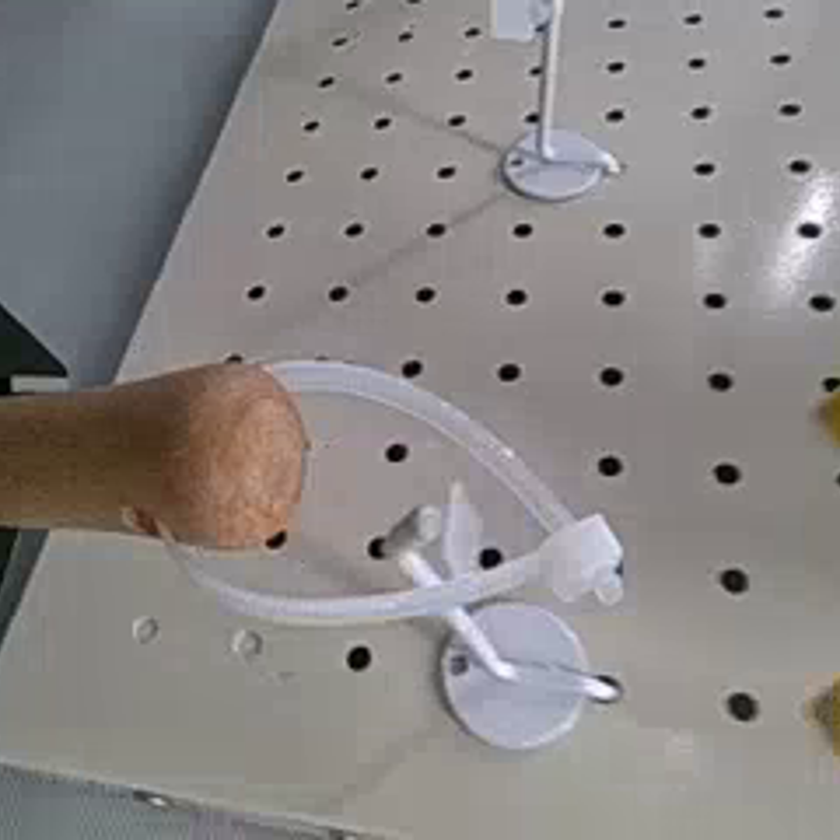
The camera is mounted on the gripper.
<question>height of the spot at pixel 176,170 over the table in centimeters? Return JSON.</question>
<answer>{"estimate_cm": 0.0}</answer>
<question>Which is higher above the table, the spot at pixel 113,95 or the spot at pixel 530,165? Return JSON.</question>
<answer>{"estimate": "spot at pixel 530,165"}</answer>
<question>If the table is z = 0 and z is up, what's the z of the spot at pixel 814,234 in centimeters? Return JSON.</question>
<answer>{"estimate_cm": 2.6}</answer>
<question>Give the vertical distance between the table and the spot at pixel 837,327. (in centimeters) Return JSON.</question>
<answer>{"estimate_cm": 2.8}</answer>
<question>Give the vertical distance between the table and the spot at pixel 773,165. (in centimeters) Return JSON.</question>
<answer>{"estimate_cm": 2.8}</answer>
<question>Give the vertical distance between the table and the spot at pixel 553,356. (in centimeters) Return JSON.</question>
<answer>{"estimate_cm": 2.8}</answer>
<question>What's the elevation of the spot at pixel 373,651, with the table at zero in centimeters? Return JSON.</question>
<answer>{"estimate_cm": 2.9}</answer>
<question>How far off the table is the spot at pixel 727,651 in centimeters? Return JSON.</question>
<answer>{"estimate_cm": 2.8}</answer>
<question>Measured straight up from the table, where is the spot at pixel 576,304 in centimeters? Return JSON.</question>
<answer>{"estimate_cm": 2.8}</answer>
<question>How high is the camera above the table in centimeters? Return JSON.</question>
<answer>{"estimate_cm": 21.2}</answer>
